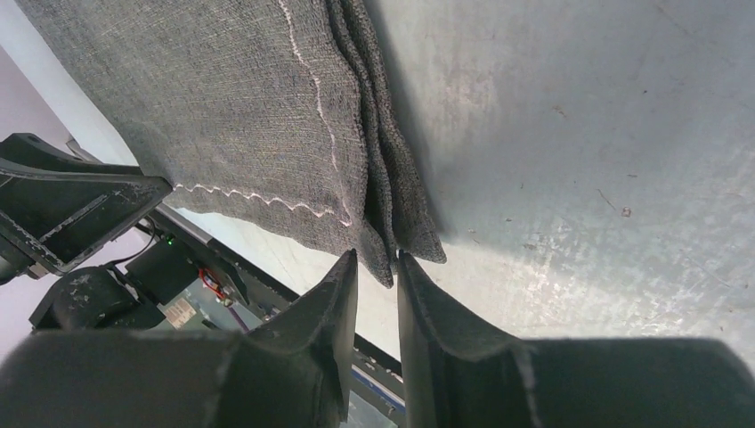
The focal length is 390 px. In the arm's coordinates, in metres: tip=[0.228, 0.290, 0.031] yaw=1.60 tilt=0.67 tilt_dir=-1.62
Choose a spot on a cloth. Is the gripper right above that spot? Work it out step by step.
Cloth: at (237, 86)
Going straight down, the gripper lands at: (376, 257)
Gap right in the picture ≈ -0.083 m
Gap up in the picture ≈ 0.039 m
Picture right, in the arm's axes = (cos(yaw), sin(yaw)) = (cos(1.60), sin(1.60)) = (-0.029, 1.000)
Picture up, in the arm's axes = (-sin(yaw), cos(yaw)) = (-1.000, -0.029)
Move = gap right * picture right + gap up * picture up = -0.083 * (-0.029, 1.000) + 0.039 * (-1.000, -0.029) = (-0.037, -0.084) m
Target = tip + move = (0.228, 0.290) + (-0.037, -0.084) = (0.191, 0.206) m
Length of the move = sqrt((-0.037)^2 + (-0.084)^2) = 0.092 m
Lined up (within 0.02 m)? 0.092 >= 0.02, so no
